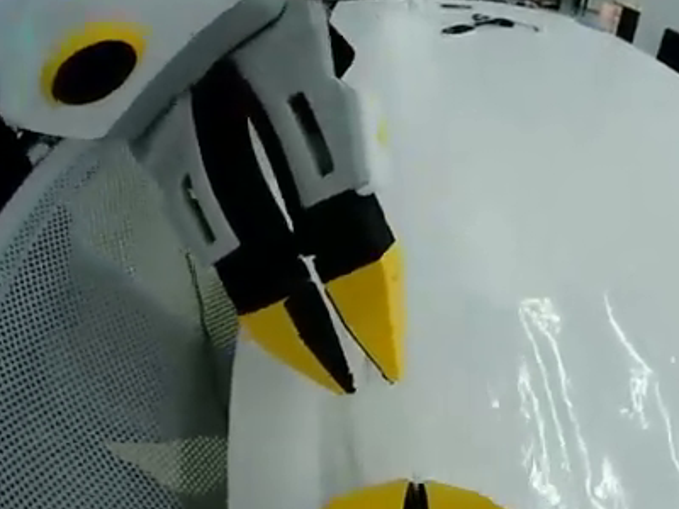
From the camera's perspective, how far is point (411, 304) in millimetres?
221

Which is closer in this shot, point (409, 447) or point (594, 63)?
point (409, 447)

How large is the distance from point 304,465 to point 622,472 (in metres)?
0.18

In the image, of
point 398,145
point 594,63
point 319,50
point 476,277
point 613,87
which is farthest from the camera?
point 594,63

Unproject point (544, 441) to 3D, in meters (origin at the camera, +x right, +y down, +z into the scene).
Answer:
(0.107, 0.100, 0.149)

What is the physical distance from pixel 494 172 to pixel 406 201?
0.314ft

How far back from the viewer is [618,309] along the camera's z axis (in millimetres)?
192

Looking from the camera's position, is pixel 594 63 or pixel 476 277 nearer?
pixel 476 277

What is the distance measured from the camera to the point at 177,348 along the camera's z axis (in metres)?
0.21

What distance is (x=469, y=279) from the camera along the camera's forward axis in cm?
22.8

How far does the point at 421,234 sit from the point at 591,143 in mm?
277

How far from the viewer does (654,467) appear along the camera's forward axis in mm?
117

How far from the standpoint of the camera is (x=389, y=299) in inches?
4.88

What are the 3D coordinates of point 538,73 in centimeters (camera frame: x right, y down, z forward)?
(32.4, -33.6, 49.9)

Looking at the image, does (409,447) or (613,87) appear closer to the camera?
(409,447)

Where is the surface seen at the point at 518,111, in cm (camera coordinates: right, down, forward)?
(21.8, -19.5, 39.3)

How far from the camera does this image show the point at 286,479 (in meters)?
0.16

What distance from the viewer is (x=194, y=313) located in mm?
236

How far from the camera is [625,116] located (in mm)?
396

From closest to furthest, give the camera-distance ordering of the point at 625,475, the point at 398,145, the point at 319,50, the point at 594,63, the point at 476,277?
the point at 319,50, the point at 625,475, the point at 476,277, the point at 398,145, the point at 594,63

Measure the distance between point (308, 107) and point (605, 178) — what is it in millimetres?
340

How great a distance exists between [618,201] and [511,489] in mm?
288

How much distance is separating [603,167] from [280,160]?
14.29 inches
